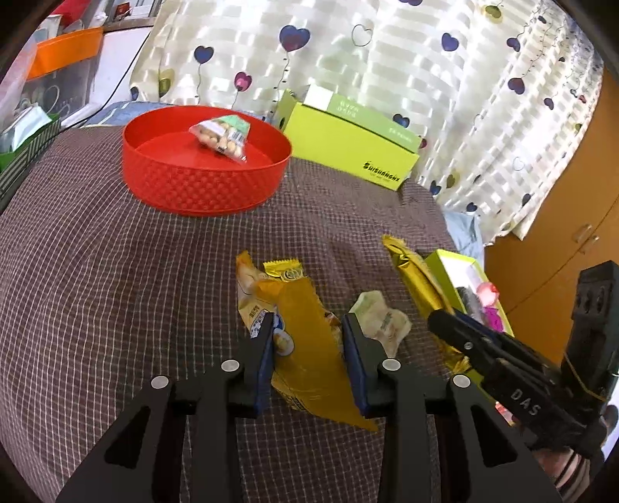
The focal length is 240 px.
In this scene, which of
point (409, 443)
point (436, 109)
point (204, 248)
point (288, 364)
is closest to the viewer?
point (409, 443)

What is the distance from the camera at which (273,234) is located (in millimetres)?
244

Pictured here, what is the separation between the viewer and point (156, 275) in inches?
6.41

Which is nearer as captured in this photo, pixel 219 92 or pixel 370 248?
pixel 370 248

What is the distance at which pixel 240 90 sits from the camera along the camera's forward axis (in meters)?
0.422

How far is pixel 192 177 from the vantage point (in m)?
0.177

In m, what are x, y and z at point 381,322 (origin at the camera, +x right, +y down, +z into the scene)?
(0.067, 0.057, 0.203)

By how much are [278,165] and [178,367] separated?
0.668ft

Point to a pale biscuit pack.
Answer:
(252, 294)

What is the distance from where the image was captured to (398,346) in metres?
0.204

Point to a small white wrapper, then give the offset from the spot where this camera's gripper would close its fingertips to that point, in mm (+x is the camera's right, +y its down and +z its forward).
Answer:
(383, 317), offset (70, 19, 76)

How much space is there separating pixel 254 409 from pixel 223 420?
0.53 inches

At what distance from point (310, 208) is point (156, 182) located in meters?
0.186

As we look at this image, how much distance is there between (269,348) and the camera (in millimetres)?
94

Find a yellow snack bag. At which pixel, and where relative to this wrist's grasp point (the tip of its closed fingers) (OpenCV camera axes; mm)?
[306,329], offset (0, -2, -24)

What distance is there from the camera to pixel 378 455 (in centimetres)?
13.7

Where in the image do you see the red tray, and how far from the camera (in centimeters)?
(205, 182), 18.5 centimeters

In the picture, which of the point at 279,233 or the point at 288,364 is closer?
the point at 288,364

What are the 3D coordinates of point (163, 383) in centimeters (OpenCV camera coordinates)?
(-5.0, 4.3, 6.4)

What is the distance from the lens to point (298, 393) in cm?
10.3

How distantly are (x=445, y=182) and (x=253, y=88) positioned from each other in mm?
615
